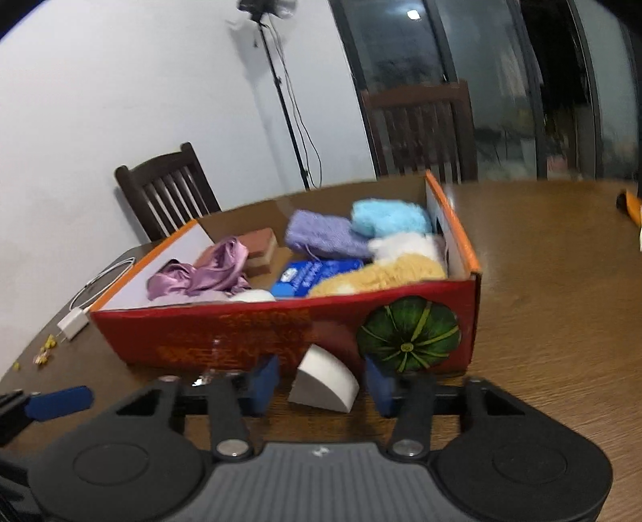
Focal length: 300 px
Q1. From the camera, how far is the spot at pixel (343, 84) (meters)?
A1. 1.45 meters

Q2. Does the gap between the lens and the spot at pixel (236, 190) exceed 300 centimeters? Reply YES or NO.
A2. NO

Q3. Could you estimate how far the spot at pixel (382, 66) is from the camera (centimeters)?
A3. 142 centimeters

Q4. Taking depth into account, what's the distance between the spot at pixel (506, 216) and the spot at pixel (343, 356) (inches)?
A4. 12 inches

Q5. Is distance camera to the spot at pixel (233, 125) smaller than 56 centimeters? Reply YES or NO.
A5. NO

